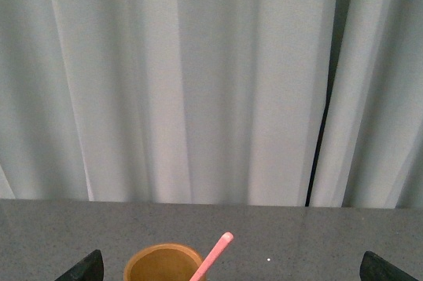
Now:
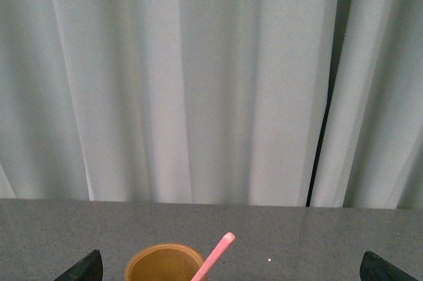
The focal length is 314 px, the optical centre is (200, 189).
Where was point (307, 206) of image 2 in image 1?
[307, 205]
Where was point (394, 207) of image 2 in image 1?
[393, 207]
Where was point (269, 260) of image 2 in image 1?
[268, 259]
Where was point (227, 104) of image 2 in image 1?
[226, 104]
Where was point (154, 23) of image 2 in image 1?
[153, 23]
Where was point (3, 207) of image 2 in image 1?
[3, 208]
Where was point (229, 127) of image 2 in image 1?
[229, 127]
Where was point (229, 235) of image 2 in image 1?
[228, 234]
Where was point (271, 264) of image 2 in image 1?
[270, 264]
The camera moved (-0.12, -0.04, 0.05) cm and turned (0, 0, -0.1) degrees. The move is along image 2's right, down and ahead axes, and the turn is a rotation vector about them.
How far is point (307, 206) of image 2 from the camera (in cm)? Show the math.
Same point in image 1: (307, 205)
Lens distortion: small
Corrected for the turn = (307, 205) rotated by (0, 0, 0.1) degrees = (307, 205)
Shift in y = 205 - 206 = -1 px, too small to triangulate
Estimated depth ≈ 67.5 cm
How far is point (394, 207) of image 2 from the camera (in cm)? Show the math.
Same point in image 1: (393, 207)
Lens distortion: small
Corrected for the turn = (393, 207) rotated by (0, 0, 0.1) degrees = (393, 207)
Shift in x = 393 - 394 = -1 px, too small to triangulate
Estimated depth ≈ 65.1 cm
